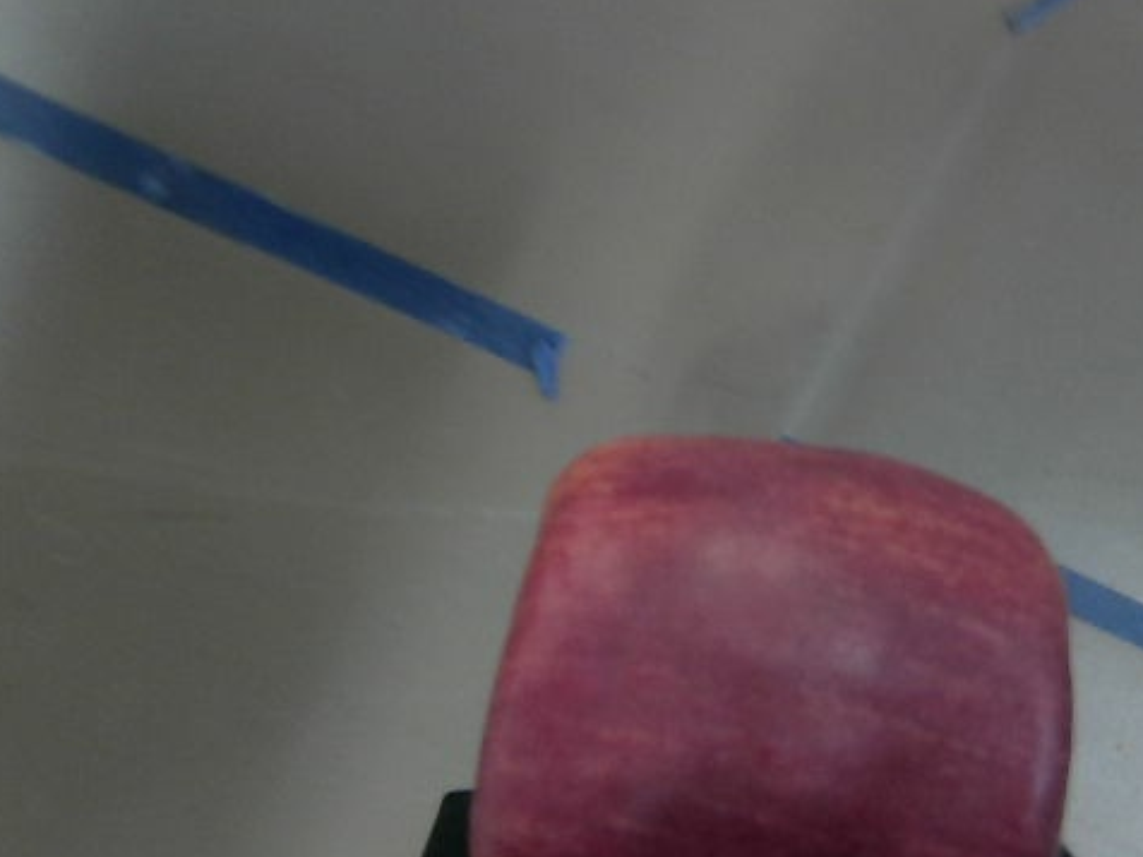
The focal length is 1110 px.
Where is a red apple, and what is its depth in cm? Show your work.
Pixel: (776, 745)
Endpoints: (490, 712), (1067, 753)
Size in the image = √((1067 − 490)² + (753 − 712)²) = 578 px
Actual size ≈ 6.6 cm
Depth = focal length × actual size / size in the image = 1110 × 6.6 / 578 = 12.7 cm
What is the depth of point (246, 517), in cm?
20.6
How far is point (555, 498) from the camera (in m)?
0.142
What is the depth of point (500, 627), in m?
0.219
